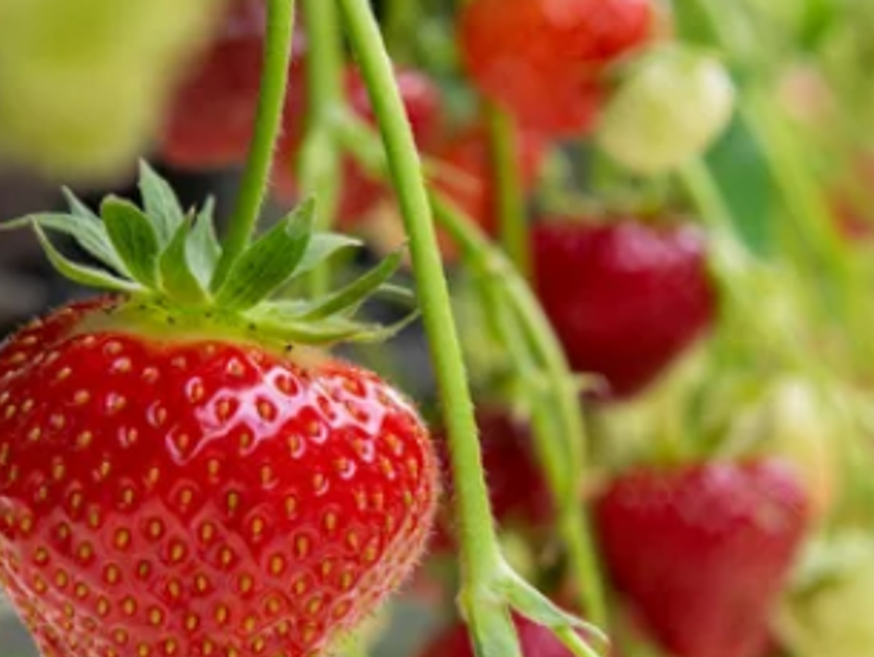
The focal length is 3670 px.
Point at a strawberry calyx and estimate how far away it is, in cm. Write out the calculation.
Position in the image: (204, 278)
Edge pixels: (1, 227), (415, 315)
Span in the image = sqrt((415 - 1)**2 + (315 - 227)**2) = 423 px
Physical span ~ 3.5 cm
Depth = focal length * physical span / span in the image = 3670 * 3.5 / 423 = 30.4 cm
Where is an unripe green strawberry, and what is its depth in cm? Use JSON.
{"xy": [855, 612], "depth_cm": 45.5}
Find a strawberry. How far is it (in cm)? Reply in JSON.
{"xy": [189, 481], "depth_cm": 30.0}
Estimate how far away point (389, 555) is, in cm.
30.8
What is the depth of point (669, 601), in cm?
42.6
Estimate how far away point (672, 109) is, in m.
0.390
